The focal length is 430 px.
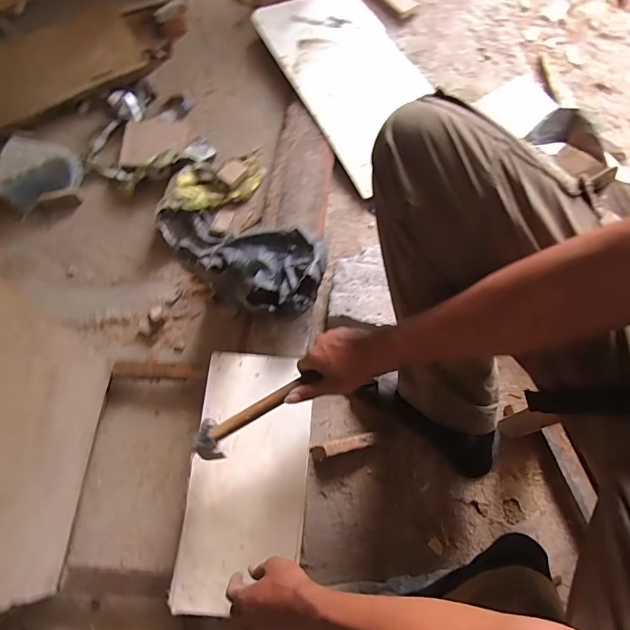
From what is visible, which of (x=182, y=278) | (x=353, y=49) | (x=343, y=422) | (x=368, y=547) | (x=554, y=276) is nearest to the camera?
(x=554, y=276)

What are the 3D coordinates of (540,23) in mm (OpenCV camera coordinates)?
(559, -717, 1104)

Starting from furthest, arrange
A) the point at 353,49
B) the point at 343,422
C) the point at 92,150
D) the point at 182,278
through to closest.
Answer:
the point at 353,49 > the point at 92,150 > the point at 182,278 > the point at 343,422

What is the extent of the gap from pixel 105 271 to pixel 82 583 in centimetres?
52.3

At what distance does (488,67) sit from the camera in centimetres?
100.5

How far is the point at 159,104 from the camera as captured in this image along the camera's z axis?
981 mm

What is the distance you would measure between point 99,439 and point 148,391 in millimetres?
111

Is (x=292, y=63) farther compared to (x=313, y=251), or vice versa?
(x=292, y=63)

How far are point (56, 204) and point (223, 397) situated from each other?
21.92 inches

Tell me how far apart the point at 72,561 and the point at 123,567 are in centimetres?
7.7

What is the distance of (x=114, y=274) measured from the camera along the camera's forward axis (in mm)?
820

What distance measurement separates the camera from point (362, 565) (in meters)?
0.621

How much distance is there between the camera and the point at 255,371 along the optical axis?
2.258ft

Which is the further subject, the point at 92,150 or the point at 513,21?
the point at 513,21

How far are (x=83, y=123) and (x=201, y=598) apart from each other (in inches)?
36.98

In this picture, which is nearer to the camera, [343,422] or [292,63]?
[343,422]

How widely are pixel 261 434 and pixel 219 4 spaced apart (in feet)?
3.423

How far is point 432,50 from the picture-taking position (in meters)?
1.026

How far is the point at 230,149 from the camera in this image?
924 mm

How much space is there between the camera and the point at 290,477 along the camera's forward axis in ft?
2.018

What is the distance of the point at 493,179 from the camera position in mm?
423

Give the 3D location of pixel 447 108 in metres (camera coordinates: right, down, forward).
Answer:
(0.135, -0.209, 0.451)

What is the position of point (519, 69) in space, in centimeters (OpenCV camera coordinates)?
(46.4, -55.2, 100.4)
